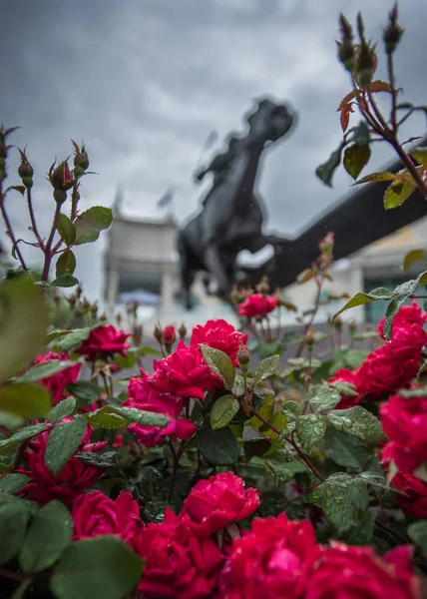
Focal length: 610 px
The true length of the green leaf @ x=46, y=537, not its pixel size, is 4.9 cm.
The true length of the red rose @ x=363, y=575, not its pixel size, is 5.9 cm.
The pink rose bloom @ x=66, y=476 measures 7.8 cm across.
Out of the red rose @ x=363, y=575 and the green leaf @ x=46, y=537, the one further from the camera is the green leaf.
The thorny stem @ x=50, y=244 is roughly 0.5 cm across.
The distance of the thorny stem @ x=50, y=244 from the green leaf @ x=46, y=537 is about 25.5 cm.
